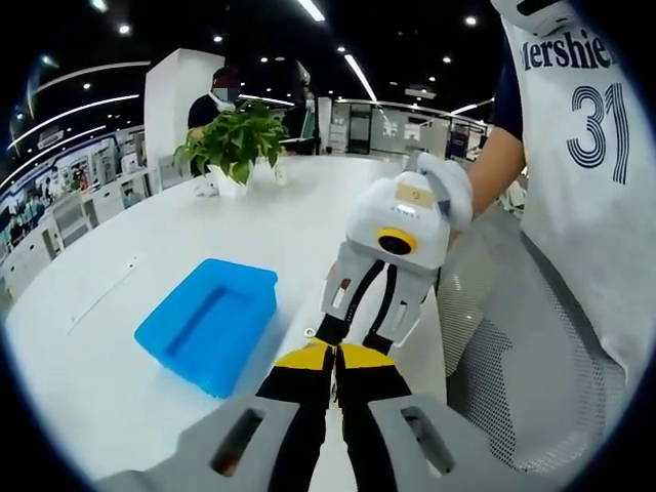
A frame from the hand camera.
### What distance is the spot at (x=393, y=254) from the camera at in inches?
About 6.1 inches.

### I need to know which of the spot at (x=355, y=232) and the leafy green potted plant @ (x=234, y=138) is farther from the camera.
The leafy green potted plant @ (x=234, y=138).

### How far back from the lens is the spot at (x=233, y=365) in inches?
About 6.9 inches.

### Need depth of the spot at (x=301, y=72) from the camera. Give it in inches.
About 52.3 inches.

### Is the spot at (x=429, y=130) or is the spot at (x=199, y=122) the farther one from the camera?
The spot at (x=429, y=130).

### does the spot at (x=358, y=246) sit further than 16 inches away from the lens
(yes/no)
No.

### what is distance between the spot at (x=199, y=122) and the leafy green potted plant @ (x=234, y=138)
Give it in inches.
About 41.0 inches.

